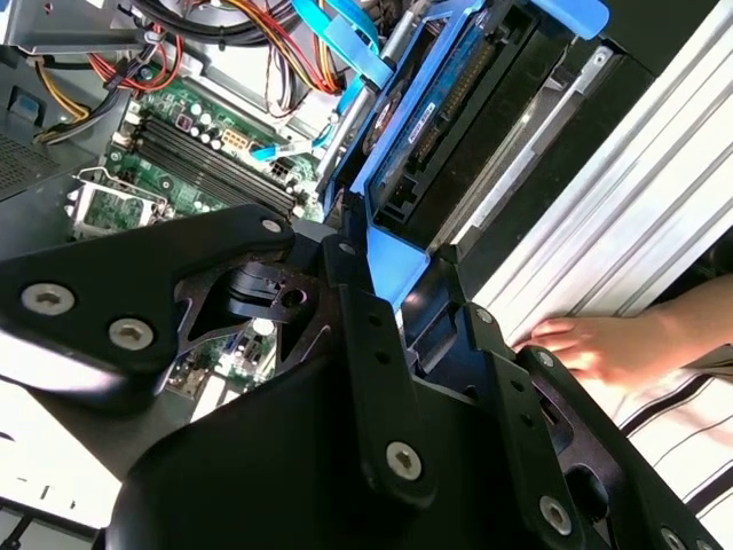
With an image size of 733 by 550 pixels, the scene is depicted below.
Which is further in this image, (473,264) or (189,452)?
(473,264)

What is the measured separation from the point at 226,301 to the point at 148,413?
3.9 cm

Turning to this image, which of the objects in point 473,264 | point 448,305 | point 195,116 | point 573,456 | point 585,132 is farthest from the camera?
point 195,116

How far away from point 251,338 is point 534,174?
323 millimetres

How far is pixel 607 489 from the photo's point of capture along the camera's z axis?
0.091m

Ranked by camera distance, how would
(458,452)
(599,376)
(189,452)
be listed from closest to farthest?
(189,452)
(458,452)
(599,376)

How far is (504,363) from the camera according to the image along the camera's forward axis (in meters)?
0.098

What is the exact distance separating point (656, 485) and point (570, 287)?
1.235 ft

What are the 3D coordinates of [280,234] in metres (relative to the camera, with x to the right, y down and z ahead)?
(-0.020, -0.009, 0.108)

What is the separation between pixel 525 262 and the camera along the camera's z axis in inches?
16.77

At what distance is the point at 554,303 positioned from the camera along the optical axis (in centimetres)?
44.5

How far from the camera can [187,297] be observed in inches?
3.49

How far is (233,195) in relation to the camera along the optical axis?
38.0cm

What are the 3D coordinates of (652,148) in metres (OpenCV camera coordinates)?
(0.241, -0.104, 0.375)

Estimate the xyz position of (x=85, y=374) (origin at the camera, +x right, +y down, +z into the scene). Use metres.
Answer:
(-0.037, 0.014, 0.060)

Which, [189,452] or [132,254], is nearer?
[189,452]

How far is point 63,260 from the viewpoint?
71 millimetres

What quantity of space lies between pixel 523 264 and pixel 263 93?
275 mm

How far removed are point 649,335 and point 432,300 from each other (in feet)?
1.284

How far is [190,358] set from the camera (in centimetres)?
45.5

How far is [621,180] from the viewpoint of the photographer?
0.388 m

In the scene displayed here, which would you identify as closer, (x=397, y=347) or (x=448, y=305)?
(x=397, y=347)

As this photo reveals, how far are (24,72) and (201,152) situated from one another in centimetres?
14.7
